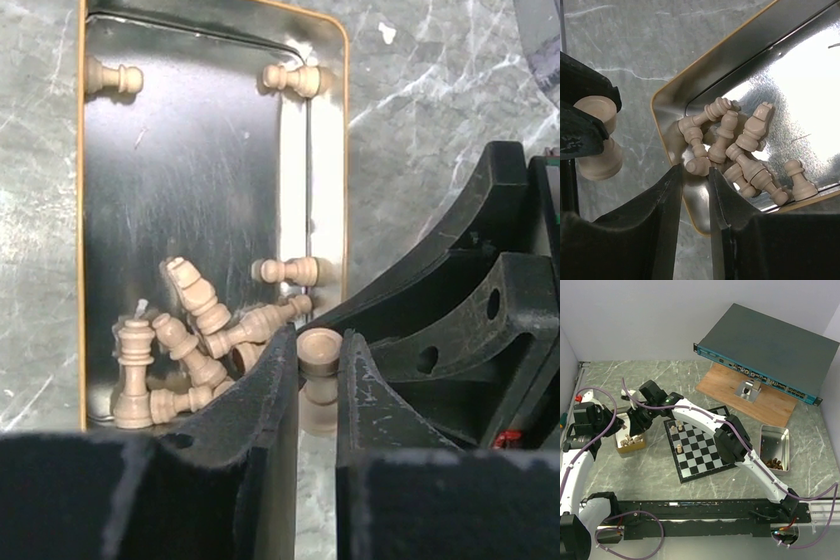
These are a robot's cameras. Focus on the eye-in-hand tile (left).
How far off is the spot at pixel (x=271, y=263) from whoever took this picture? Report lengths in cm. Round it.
28 centimeters
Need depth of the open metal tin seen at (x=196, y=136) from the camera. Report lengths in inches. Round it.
11 inches
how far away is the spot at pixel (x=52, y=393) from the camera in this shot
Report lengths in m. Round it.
0.26 meters
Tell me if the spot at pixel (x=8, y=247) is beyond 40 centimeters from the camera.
no
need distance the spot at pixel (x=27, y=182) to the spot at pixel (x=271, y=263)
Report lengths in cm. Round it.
12 centimeters
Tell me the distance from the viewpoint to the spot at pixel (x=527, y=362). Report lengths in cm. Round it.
13 centimeters
